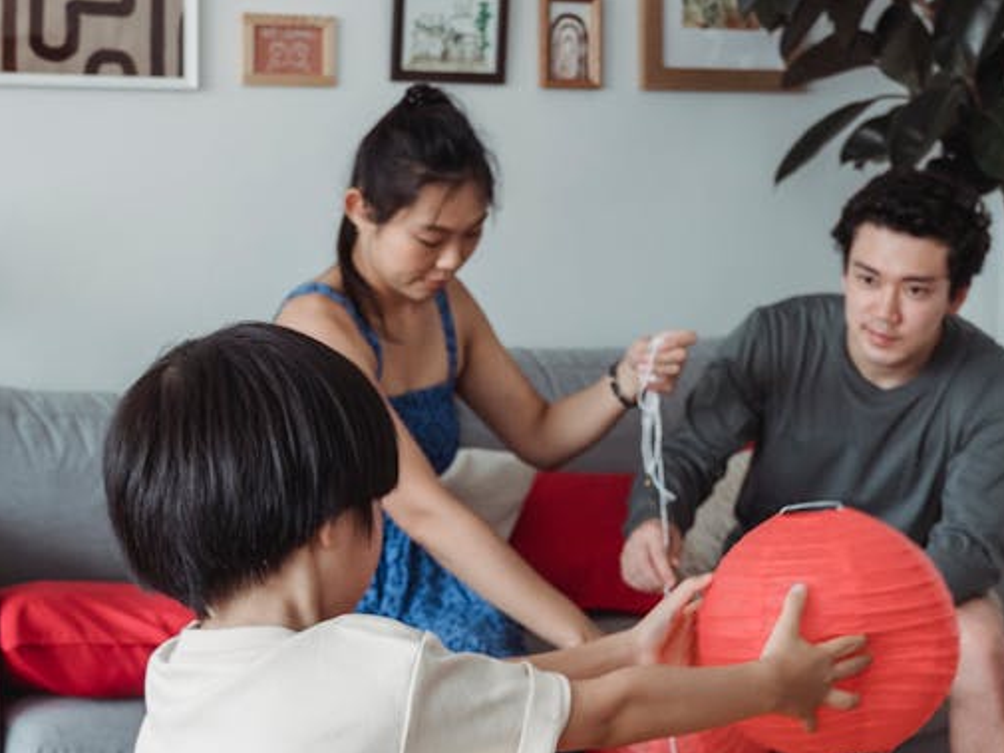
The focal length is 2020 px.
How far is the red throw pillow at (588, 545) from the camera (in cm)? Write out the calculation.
Opposite edges: (596, 472), (596, 620)
Actual size ≈ 22.9 cm
Size in pixels = 620 − 472 = 148 px
Distance = focal length × actual size ÷ size in pixels = 2020 × 22.9 ÷ 148 = 312.6 cm
